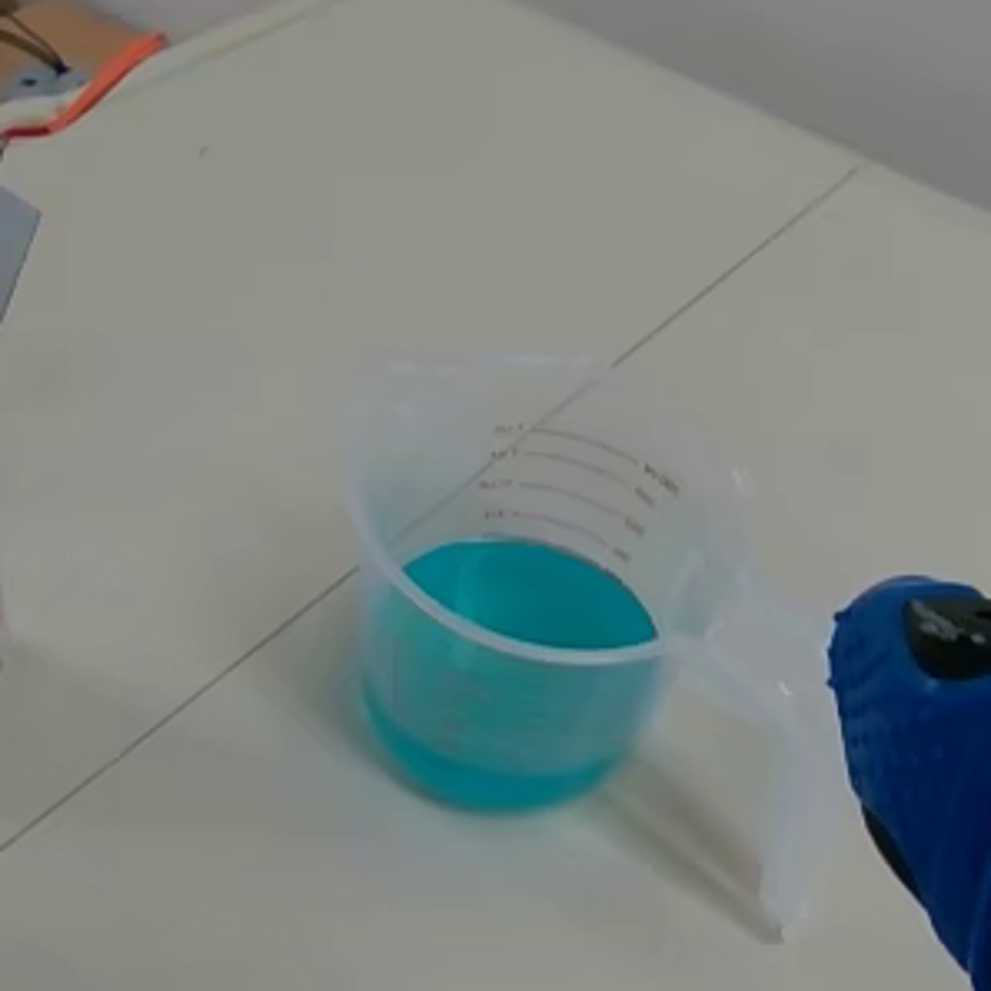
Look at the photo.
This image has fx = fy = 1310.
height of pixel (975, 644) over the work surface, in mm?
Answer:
221 millimetres
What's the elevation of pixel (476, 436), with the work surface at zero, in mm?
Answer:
70 millimetres
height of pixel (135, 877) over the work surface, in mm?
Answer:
0 millimetres
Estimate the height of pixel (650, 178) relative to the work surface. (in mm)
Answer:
0 millimetres
